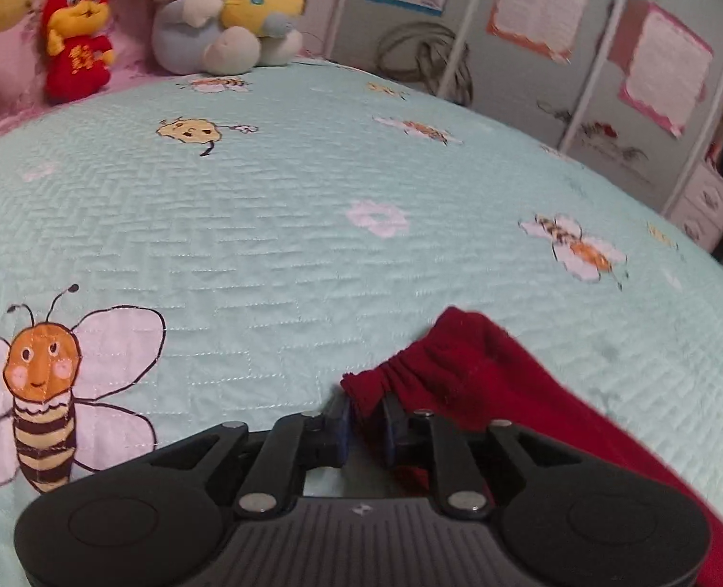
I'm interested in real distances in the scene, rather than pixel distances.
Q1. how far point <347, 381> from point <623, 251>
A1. 49.1 centimetres

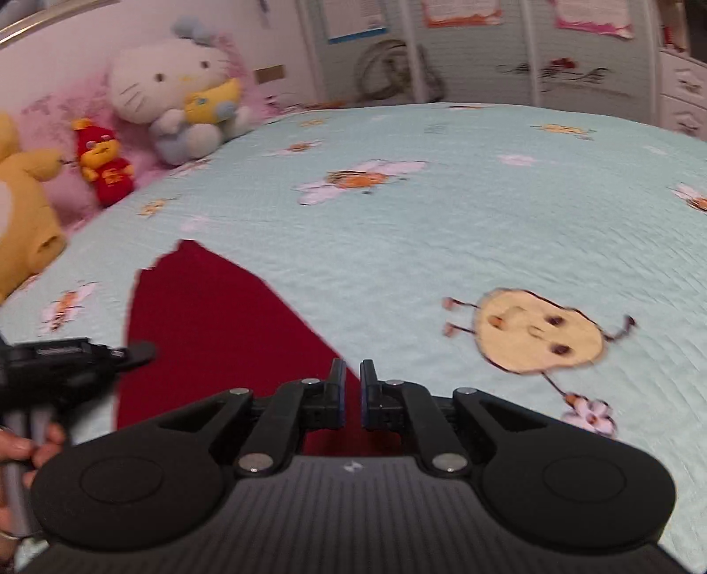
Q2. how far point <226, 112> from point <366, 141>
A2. 64.2 centimetres

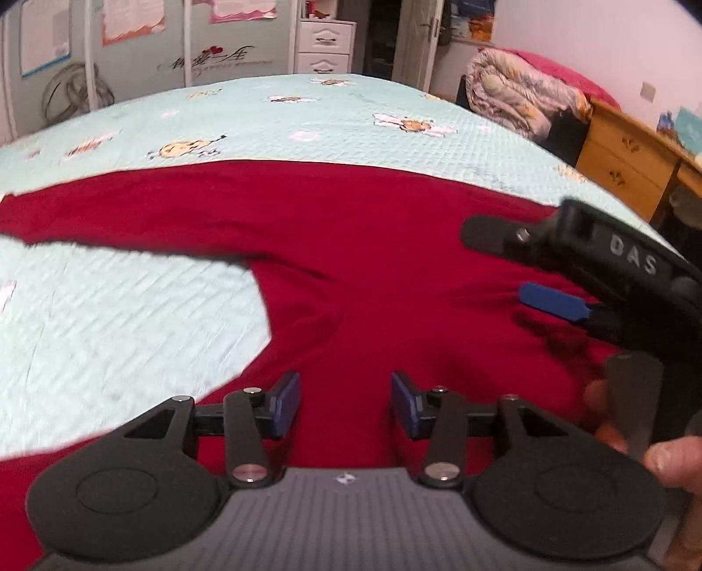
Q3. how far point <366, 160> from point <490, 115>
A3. 123.2 centimetres

